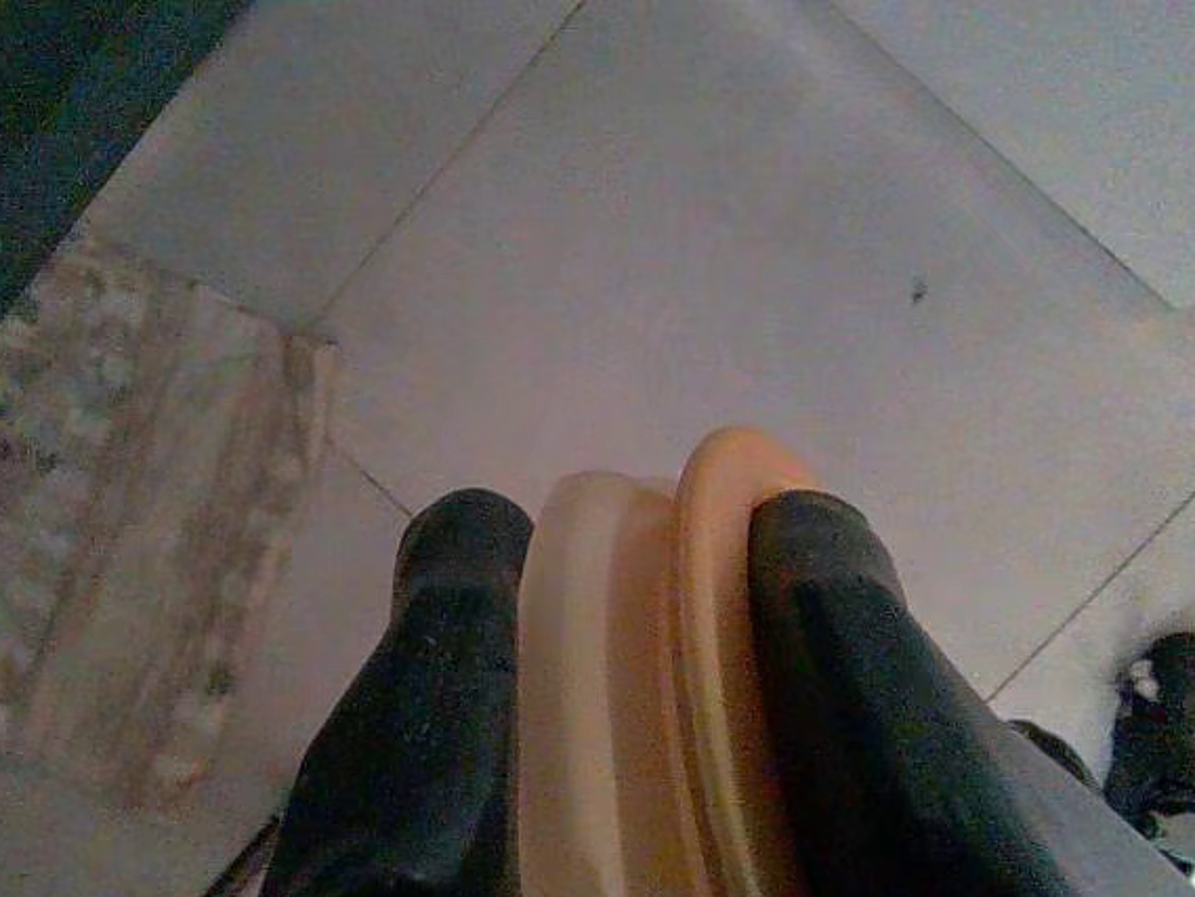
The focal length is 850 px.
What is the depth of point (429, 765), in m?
0.060
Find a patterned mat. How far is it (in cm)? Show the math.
Location: (78, 526)
Endpoints: (3, 751), (178, 278)
Span in the image = sqrt((178 - 3)**2 + (751 - 278)**2) = 504 px
True span ~ 38.6 cm
Depth = focal length * true span / span in the image = 850 * 38.6 / 504 = 65.1 cm
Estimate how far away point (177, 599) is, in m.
0.636
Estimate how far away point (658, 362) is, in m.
0.626
